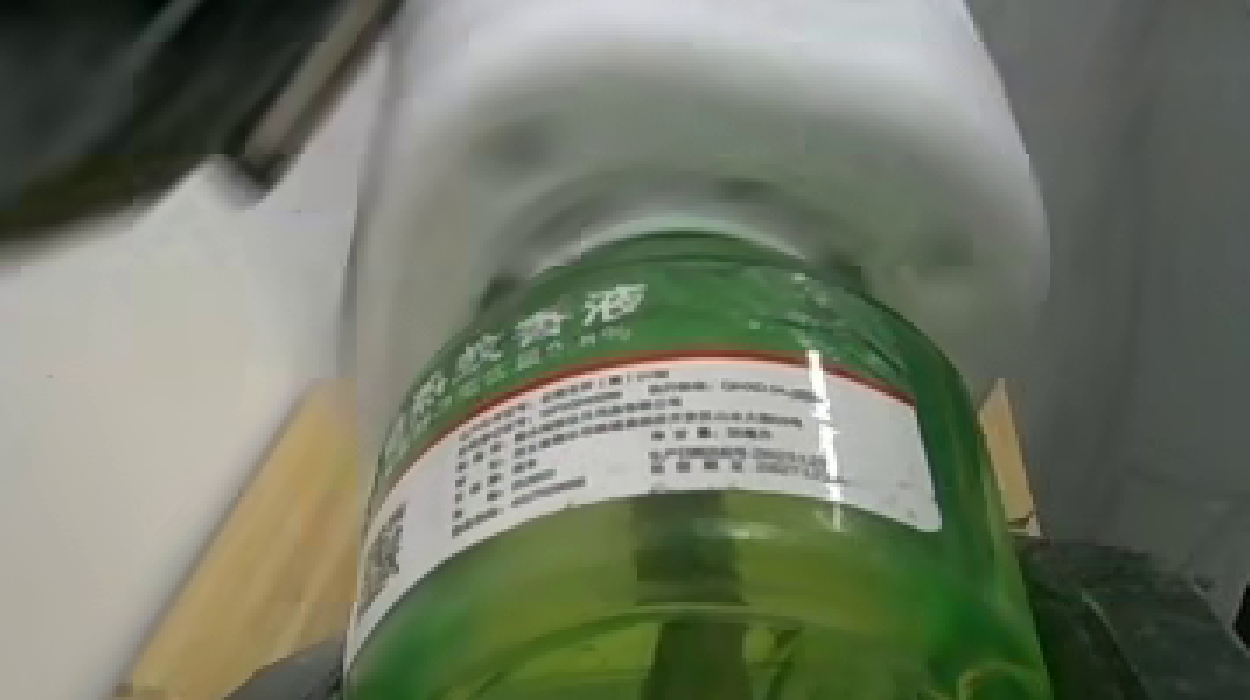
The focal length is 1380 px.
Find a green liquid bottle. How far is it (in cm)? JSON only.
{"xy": [607, 617], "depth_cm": 7.1}
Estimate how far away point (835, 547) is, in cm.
7.0
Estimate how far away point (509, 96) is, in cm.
9.1
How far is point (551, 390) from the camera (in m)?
0.078
